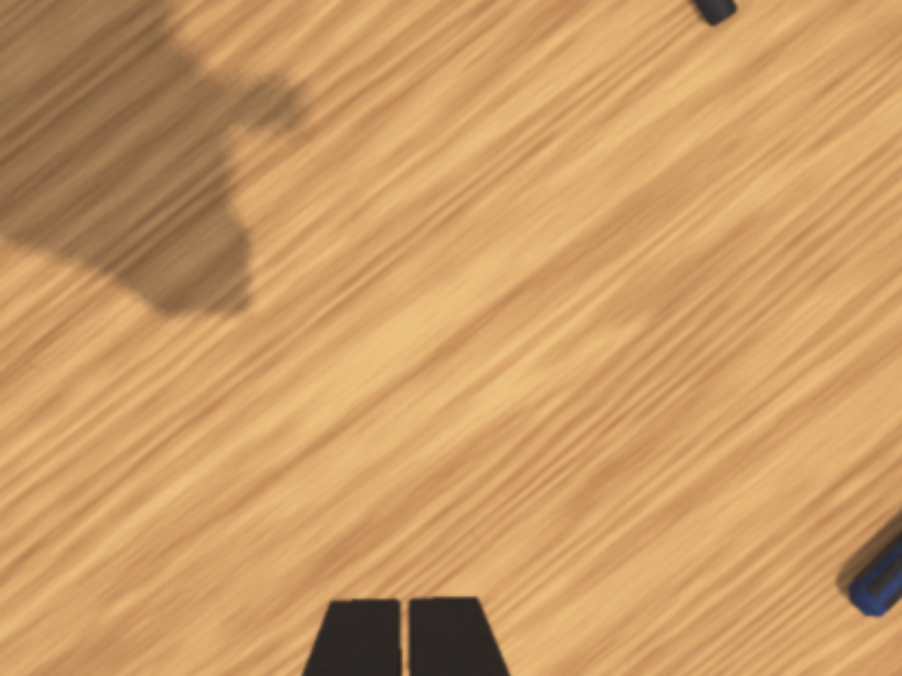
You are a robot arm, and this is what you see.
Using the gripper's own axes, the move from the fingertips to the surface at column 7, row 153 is 9.9 centimeters to the left, 7.7 centimeters up and 12.6 centimeters forward.
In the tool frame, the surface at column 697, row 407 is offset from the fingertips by 7.9 centimeters to the right, 1.0 centimeters up and 13.0 centimeters forward.
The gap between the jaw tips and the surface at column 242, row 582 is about 14.1 centimeters.
